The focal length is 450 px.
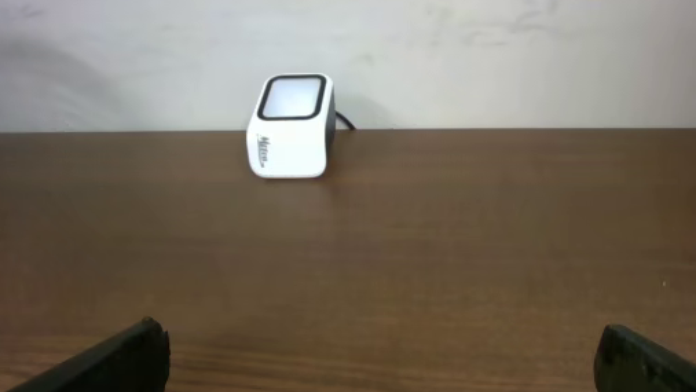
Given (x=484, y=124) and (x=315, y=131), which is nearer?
(x=315, y=131)

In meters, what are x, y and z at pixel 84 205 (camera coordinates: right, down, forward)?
(-0.289, 0.010, 0.511)

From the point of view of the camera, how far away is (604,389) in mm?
89

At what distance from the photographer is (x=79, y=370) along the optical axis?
0.074 m

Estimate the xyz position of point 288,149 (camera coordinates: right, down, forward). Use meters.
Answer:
(-0.066, -0.052, 0.502)

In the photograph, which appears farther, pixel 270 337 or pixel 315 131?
pixel 315 131

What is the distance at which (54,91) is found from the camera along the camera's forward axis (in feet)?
2.255

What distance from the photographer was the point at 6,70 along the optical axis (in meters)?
0.682

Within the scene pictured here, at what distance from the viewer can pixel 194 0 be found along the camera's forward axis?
1.911 ft

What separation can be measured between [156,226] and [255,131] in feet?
0.466

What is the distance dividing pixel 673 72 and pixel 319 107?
1.468ft

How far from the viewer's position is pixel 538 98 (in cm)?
57.3

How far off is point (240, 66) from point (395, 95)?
0.217m

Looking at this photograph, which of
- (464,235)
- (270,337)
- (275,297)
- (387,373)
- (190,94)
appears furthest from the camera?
(190,94)

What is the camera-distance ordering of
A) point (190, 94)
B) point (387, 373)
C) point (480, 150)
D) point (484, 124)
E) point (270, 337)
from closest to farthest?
1. point (387, 373)
2. point (270, 337)
3. point (480, 150)
4. point (484, 124)
5. point (190, 94)

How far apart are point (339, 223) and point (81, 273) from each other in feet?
0.750

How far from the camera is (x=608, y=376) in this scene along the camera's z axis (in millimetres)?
87

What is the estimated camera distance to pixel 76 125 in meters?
0.712

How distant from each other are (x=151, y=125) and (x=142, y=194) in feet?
0.688

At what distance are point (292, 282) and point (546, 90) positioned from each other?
421 mm

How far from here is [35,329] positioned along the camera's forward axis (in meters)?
0.353

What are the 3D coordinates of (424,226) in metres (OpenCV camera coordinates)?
(0.072, 0.028, 0.417)

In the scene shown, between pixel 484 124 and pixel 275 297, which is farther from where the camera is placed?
pixel 484 124
